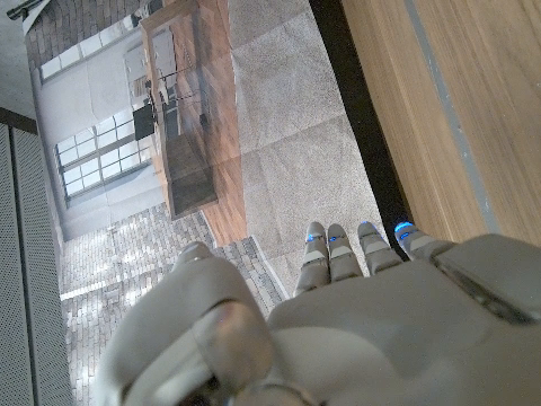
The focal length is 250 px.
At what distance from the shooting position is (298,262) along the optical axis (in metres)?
0.487

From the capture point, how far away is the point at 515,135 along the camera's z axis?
0.179 m

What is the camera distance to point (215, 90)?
0.593m

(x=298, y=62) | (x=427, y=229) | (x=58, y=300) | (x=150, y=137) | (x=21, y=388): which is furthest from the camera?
(x=58, y=300)

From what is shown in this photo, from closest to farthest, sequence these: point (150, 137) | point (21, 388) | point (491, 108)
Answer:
1. point (491, 108)
2. point (150, 137)
3. point (21, 388)

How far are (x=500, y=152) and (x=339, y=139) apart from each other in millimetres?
316

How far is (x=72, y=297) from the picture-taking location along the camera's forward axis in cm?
62.7

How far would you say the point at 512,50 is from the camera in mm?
166

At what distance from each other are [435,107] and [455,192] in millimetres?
92

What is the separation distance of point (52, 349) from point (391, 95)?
1.635 m

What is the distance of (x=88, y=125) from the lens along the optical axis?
0.686 m

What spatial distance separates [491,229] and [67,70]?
995 millimetres

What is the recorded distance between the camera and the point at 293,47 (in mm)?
553

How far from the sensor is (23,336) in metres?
1.093

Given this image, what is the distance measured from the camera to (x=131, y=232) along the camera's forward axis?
605mm

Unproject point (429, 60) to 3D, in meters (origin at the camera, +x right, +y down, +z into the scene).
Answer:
(0.171, -0.140, 0.269)

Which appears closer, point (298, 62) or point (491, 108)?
point (491, 108)

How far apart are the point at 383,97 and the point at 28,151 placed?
1.605 meters

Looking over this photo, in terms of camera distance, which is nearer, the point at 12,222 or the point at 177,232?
the point at 177,232

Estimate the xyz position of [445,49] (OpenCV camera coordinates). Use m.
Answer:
(0.166, -0.133, 0.237)

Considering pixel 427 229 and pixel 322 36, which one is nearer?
pixel 427 229

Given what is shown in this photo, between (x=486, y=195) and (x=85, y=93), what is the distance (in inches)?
34.93

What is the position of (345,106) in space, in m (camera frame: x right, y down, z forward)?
(0.157, -0.184, 0.526)
